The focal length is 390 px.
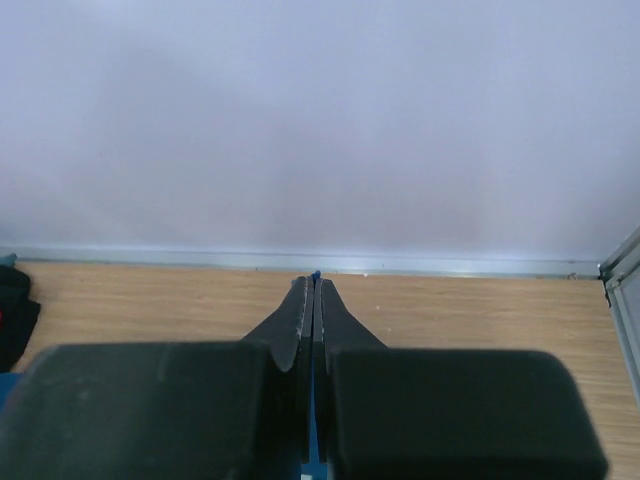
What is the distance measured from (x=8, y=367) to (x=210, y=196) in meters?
0.427

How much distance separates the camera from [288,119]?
0.409 metres

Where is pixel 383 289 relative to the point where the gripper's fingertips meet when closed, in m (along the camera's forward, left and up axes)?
(0.446, -0.097, -0.058)

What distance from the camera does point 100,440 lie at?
30 millimetres

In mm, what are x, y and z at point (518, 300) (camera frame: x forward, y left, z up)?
(557, -282, -87)

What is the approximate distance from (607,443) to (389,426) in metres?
0.578

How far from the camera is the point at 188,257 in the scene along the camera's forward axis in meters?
0.685

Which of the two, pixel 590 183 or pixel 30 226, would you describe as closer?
pixel 590 183

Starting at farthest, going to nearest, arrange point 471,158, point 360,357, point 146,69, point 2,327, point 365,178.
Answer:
1. point 2,327
2. point 365,178
3. point 471,158
4. point 146,69
5. point 360,357

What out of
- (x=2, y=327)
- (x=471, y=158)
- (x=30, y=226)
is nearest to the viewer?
(x=471, y=158)

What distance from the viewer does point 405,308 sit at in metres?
0.575

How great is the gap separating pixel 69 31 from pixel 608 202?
0.602 metres

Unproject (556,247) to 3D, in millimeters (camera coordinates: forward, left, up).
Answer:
(567, -343, -12)

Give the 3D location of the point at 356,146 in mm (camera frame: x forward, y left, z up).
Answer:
(432, -39, 103)

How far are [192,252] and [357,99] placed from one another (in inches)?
17.18

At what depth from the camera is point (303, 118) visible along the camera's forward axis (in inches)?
15.97

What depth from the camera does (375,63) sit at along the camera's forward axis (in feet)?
1.124

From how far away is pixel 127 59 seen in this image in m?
0.365

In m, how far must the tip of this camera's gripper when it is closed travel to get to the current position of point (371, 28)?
0.256

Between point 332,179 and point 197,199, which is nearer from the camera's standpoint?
point 332,179

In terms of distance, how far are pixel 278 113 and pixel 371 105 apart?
0.096 meters

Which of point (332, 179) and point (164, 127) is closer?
point (164, 127)

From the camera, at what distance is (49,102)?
1.383ft

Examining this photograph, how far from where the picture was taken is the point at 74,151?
48.9 cm

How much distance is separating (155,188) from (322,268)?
27.8cm

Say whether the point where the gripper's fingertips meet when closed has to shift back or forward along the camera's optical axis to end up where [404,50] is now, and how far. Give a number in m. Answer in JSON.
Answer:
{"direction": "forward", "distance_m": 0.179}

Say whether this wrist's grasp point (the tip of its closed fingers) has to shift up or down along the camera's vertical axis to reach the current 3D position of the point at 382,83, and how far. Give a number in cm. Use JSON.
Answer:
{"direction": "up", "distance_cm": 16.2}
